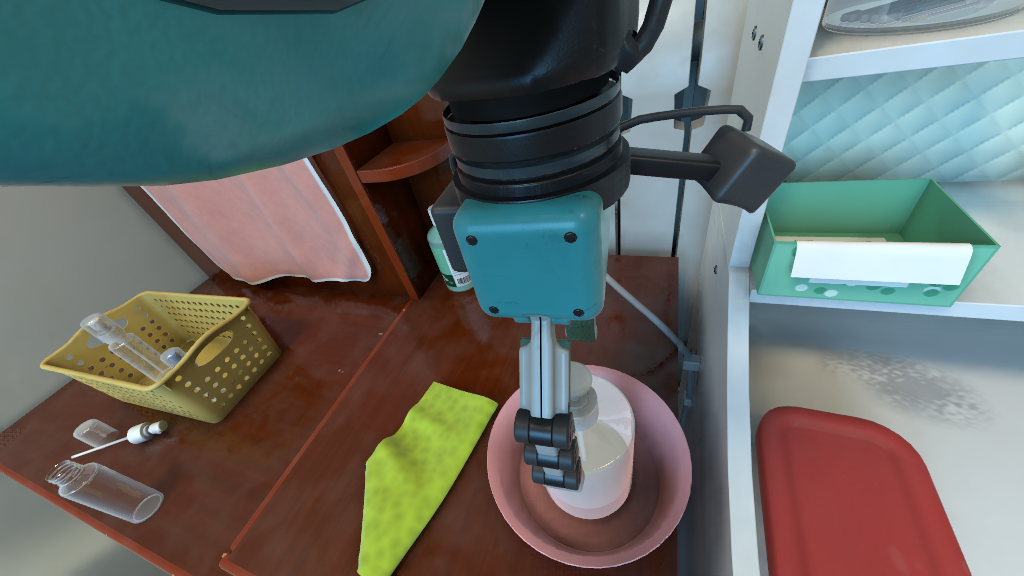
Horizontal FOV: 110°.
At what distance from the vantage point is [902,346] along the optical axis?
0.383 m

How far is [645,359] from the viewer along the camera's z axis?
1.363ft

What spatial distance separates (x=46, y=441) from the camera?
1.899ft

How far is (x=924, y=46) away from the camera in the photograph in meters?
0.189

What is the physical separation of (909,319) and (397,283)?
2.287 feet

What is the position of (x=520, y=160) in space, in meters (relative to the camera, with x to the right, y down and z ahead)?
(0.003, -0.040, 0.113)

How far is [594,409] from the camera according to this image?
0.246 meters

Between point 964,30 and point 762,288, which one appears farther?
point 762,288

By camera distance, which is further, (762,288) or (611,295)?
(611,295)

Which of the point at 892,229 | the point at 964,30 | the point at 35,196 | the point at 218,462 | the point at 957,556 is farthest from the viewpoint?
the point at 35,196

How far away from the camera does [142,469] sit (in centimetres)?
50.1

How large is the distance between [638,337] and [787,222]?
0.191 metres

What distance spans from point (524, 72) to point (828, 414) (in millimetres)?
346

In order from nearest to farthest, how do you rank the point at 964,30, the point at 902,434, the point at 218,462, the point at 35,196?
1. the point at 964,30
2. the point at 902,434
3. the point at 218,462
4. the point at 35,196

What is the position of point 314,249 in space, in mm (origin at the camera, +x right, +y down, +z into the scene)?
(-355, -69, 651)

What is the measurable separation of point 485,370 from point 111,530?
49.6 centimetres

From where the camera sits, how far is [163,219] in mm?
763

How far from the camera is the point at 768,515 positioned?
24.7 centimetres

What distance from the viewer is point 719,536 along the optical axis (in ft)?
0.871

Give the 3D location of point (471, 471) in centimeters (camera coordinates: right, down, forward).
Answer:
(-4.0, 18.2, 36.0)

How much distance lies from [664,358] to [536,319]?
0.314 metres

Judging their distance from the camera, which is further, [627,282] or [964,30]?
[627,282]

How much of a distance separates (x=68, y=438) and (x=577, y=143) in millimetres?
903
